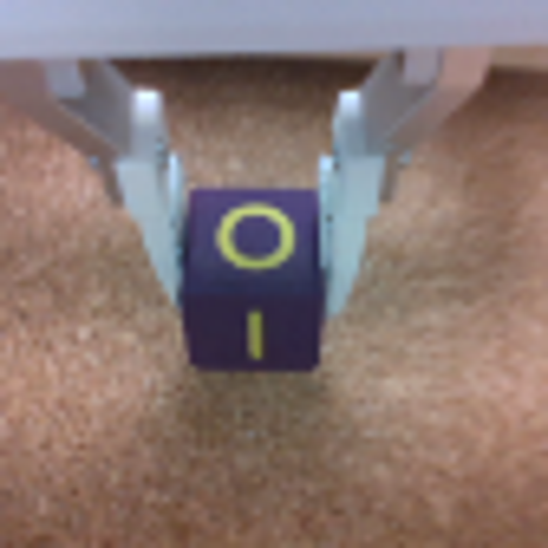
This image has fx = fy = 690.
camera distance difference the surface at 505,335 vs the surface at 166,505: 0.039 m
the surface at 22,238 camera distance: 0.242 m
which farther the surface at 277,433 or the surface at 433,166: The surface at 433,166
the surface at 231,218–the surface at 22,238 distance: 0.096 m
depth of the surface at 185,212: 0.188 m
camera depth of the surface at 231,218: 0.186 m
